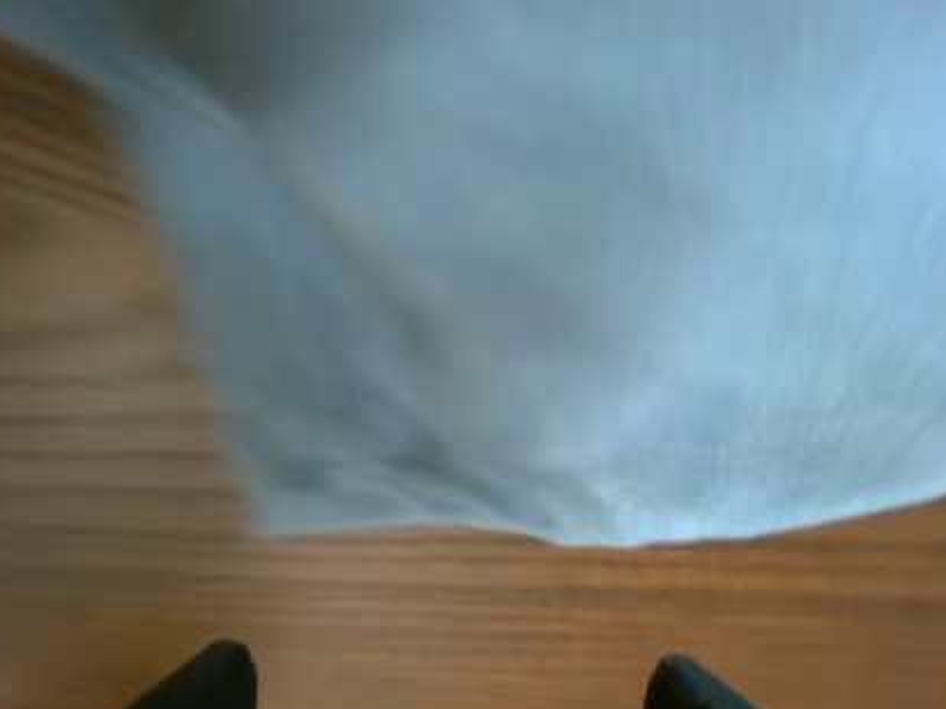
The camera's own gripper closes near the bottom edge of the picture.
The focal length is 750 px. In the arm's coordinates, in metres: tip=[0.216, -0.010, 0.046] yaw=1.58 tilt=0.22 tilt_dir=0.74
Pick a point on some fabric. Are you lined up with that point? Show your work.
Fabric: at (661, 268)
Where the gripper would land: (406, 418)
Gap right in the image: about 0.045 m
Gap up in the image: about 0.028 m
Image right, in the arm's axes = (cos(yaw), sin(yaw)) = (cos(1.58), sin(1.58)) = (-0.009, 1.000)
Image up, in the arm's axes = (-sin(yaw), cos(yaw)) = (-1.000, -0.009)
Move = gap right * image right + gap up * image up = 0.045 * (-0.009, 1.000) + 0.028 * (-1.000, -0.009) = (-0.028, 0.045) m
Goal = tip + move = (0.216, -0.010) + (-0.028, 0.045) = (0.188, 0.035) m
Distance to move = sqrt((-0.028)^2 + 0.045^2) = 0.053 m
Lined up (within 0.02 m)? 0.053 >= 0.02, so no
